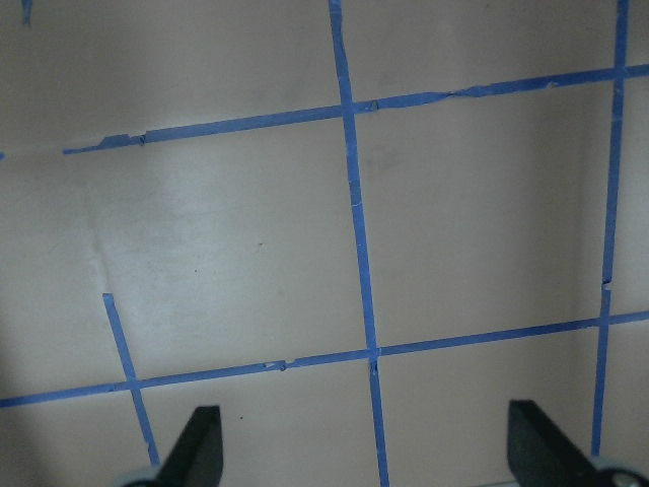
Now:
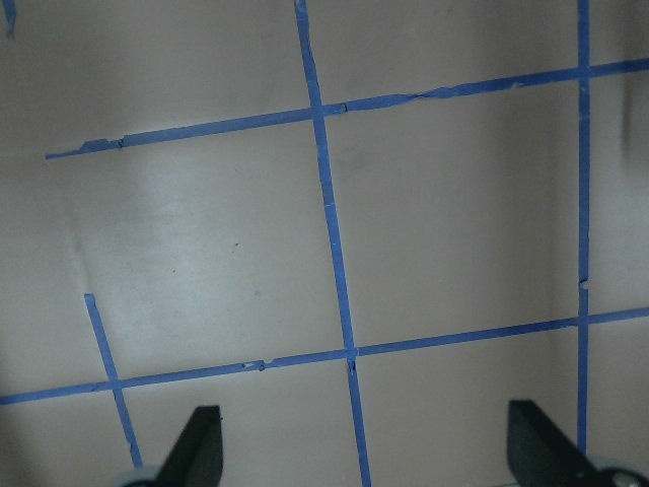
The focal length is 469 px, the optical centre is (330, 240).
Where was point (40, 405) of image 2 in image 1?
[55, 405]
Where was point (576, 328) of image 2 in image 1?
[597, 328]
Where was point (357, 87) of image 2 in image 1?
[389, 85]
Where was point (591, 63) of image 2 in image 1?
[627, 63]
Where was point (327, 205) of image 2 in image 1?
[354, 205]
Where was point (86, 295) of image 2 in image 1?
[105, 295]
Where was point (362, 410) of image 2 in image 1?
[383, 409]
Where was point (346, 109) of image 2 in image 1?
[377, 106]
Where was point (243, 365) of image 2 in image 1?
[264, 365]
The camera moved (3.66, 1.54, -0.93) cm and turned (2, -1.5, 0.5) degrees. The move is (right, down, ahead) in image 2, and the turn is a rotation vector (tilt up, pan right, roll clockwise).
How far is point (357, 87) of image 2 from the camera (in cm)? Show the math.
Same point in image 1: (389, 85)
Lens distortion: small
Without the rotation = (389, 85) rotated by (-2, 1.5, -0.5) degrees = (400, 102)
Parallax in x = 400 - 357 = 43 px
Pixels from centre = 400 - 330 = 70 px
Depth = (focal length * move right - pixels from centre * move ahead) / parallax = (469 * 3.66 - 70 * (-0.93)) / 43 = (1716.54 - (-65.1)) / 43 = 1781.64 / 43 = 41.4 cm
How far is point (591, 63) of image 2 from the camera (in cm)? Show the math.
Same point in image 1: (627, 63)
Lens distortion: small
Without the rotation = (627, 63) rotated by (-2, 1.5, -0.5) degrees = (639, 76)
Parallax in x = 639 - 591 = 48 px
Pixels from centre = 639 - 330 = 309 px
Depth = (focal length * move right - pixels from centre * move ahead) / parallax = (469 * 3.66 - 309 * (-0.93)) / 48 = (1716.54 - (-287.37)) / 48 = 2003.91 / 48 = 41.7 cm
